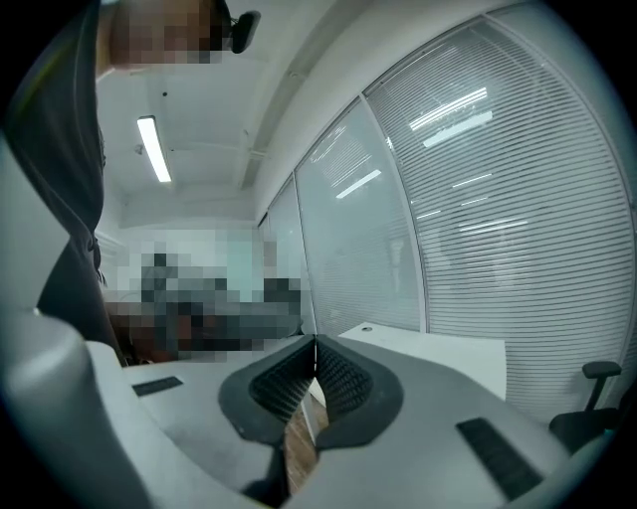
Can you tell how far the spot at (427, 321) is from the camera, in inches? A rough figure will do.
Roughly 25 inches.
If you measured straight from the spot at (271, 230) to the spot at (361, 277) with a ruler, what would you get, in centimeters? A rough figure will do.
Roughly 187 centimeters.
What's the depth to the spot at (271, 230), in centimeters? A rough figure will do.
Roughly 239 centimeters.
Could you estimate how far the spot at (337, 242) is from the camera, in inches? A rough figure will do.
Roughly 45 inches.
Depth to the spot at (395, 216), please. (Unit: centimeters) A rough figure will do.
Roughly 75 centimeters.
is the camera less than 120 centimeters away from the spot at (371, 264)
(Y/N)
Y.
